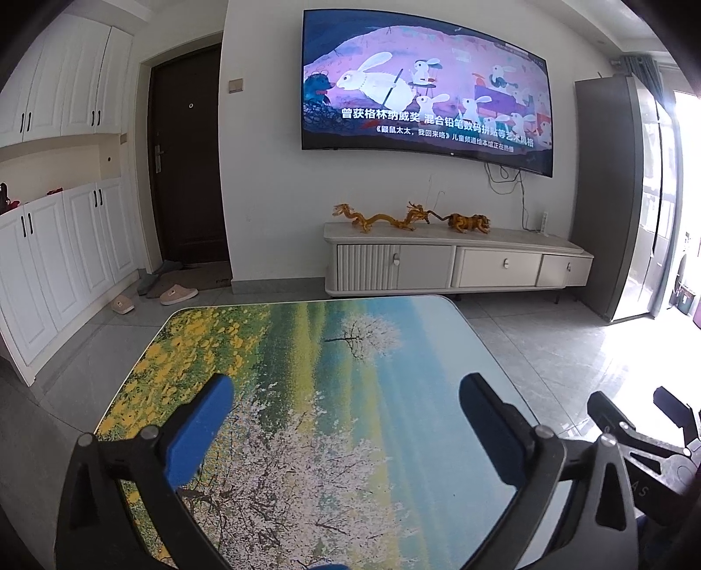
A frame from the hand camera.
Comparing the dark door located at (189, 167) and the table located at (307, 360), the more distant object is the dark door.
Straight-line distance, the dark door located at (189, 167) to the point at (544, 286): 2.74 m.
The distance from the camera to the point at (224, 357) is 0.38 m.
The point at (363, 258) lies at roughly 1.23 m from the camera.
